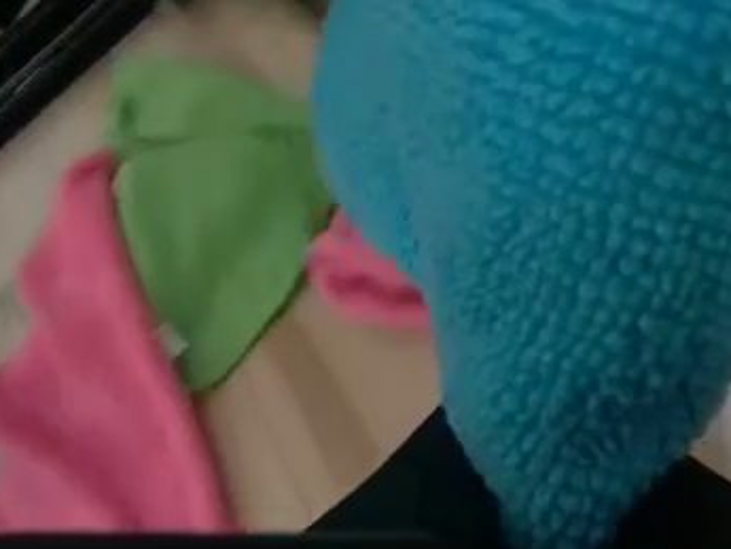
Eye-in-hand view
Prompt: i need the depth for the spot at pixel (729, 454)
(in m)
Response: The camera is separated from the spot at pixel (729, 454) by 0.287 meters.

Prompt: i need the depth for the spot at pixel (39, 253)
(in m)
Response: The camera is separated from the spot at pixel (39, 253) by 0.478 meters.

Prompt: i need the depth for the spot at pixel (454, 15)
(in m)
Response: The camera is separated from the spot at pixel (454, 15) by 0.072 meters.

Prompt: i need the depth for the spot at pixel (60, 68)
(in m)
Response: The camera is separated from the spot at pixel (60, 68) by 0.560 meters.

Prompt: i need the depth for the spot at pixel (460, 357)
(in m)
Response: The camera is separated from the spot at pixel (460, 357) by 0.070 meters.

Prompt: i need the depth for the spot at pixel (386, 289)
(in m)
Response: The camera is separated from the spot at pixel (386, 289) by 0.352 meters.

